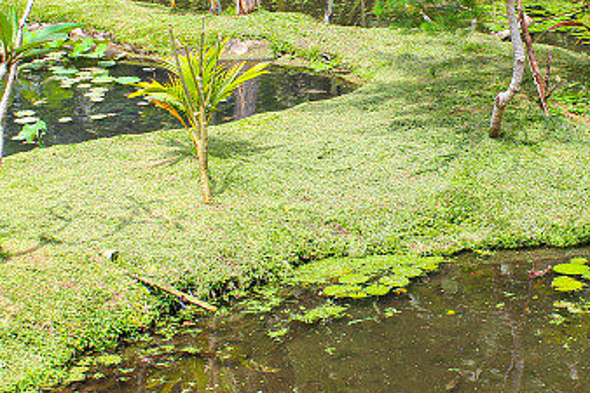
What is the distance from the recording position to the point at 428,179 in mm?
4961

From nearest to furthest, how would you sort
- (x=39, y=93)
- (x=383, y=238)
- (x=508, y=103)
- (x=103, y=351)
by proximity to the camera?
1. (x=103, y=351)
2. (x=383, y=238)
3. (x=508, y=103)
4. (x=39, y=93)

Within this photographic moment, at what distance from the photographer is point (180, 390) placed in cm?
357

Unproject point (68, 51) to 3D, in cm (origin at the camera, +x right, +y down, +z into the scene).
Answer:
(-157, -101, 752)

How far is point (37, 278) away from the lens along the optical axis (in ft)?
13.3

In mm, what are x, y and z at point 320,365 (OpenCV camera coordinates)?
(90, 575, 3655)

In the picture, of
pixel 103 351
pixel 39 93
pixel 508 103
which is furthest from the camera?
pixel 39 93

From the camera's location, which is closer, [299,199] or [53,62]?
[299,199]

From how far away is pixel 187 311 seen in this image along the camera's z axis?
4.07m

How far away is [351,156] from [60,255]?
161 centimetres

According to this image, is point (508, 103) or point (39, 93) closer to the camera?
point (508, 103)

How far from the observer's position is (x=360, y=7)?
861 cm

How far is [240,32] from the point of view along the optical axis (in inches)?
291

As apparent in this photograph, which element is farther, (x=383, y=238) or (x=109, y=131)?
(x=109, y=131)

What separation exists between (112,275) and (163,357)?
0.52 metres

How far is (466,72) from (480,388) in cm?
320

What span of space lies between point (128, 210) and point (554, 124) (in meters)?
2.24

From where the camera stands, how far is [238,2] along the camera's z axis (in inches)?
308

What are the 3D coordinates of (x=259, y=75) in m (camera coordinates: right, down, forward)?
(-0.22, -0.77, 6.76)

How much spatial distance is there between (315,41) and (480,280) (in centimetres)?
336

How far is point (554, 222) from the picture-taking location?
179 inches

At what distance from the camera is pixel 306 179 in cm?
499

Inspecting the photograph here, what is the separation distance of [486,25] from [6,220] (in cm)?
431
